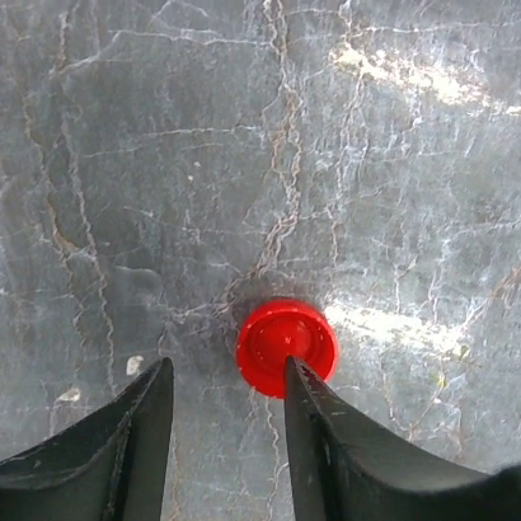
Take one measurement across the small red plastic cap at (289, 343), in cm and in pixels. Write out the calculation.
Real size ≈ 2.9 cm
Endpoints: (238, 364), (329, 328)
Size in the image = √((329 - 238)² + (364 - 328)²) = 98 px
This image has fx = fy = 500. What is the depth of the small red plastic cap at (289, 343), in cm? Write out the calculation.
Distance = focal length · real size / size in the image = 500 · 2.9 / 98 = 14.8 cm
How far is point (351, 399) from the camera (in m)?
0.167
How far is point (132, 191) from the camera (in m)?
0.145
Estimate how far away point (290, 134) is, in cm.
13.8
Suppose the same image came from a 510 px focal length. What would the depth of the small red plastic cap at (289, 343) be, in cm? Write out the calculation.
Distance = focal length · real size / size in the image = 510 · 2.9 / 98 = 15.1 cm
